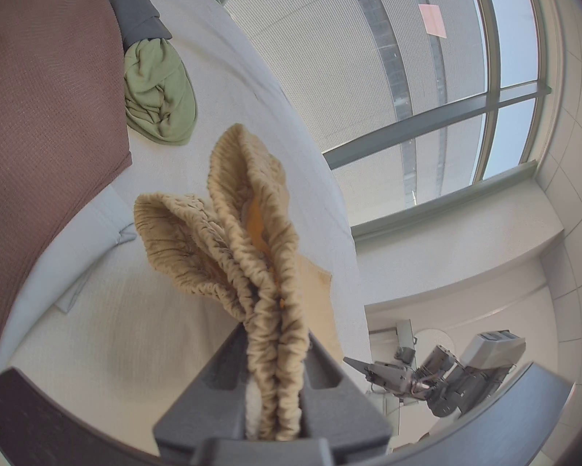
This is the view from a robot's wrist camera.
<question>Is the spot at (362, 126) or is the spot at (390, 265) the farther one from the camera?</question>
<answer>spot at (390, 265)</answer>
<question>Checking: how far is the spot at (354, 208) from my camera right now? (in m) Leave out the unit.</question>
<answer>1.99</answer>
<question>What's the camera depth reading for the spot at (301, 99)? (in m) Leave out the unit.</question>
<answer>1.10</answer>
